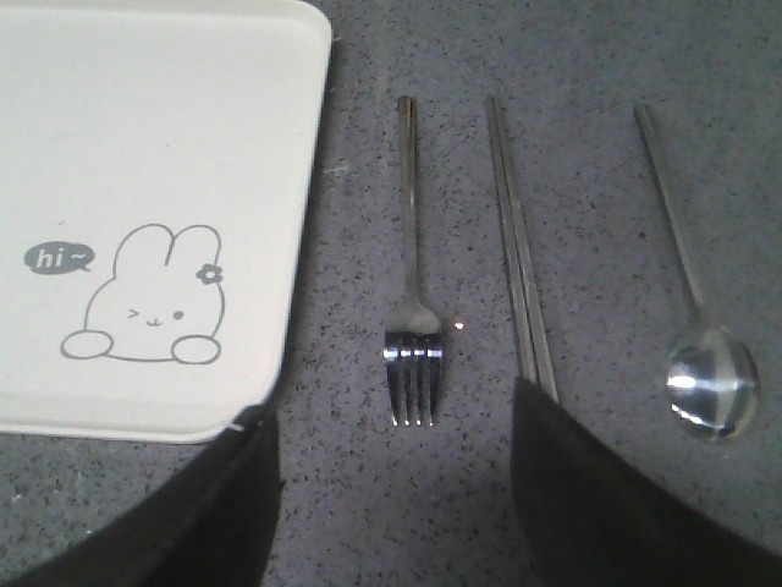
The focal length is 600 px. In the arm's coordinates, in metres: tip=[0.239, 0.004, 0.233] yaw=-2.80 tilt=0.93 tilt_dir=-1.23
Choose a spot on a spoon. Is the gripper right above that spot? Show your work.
Spoon: at (712, 384)
Going straight down, the gripper lands at: (403, 552)
Error right in the picture ≈ 0.129 m
Error up in the picture ≈ 0.062 m
Picture right, in the arm's axes = (cos(yaw), sin(yaw)) = (cos(-2.80), sin(-2.80)) = (-0.942, -0.335)
Picture up, in the arm's axes = (-sin(yaw), cos(yaw)) = (0.335, -0.942)
Move = error right × picture right + error up × picture up = 0.129 × (-0.942, -0.335) + 0.062 × (0.335, -0.942) = (-0.101, -0.102) m
Target = tip + move = (0.239, 0.004) + (-0.101, -0.102) = (0.138, -0.098) m
Distance to move = √((-0.101)² + (-0.102)²) = 0.144 m
Lined up (within 0.02 m)? 0.144 ≥ 0.02, so no
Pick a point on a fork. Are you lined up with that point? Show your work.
Fork: at (413, 329)
Going straight down, the gripper lands at: (403, 552)
Error right in the picture ≈ 0.007 m
Error up in the picture ≈ 0.085 m
Picture right, in the arm's axes = (cos(yaw), sin(yaw)) = (cos(-2.80), sin(-2.80)) = (-0.942, -0.335)
Picture up, in the arm's axes = (-sin(yaw), cos(yaw)) = (0.335, -0.942)
Move = error right × picture right + error up × picture up = 0.007 × (-0.942, -0.335) + 0.085 × (0.335, -0.942) = (0.022, -0.082) m
Target = tip + move = (0.239, 0.004) + (0.022, -0.082) = (0.261, -0.078) m
Distance to move = √(0.022² + (-0.082)²) = 0.085 m
Lined up (within 0.02 m)? 0.085 ≥ 0.02, so no
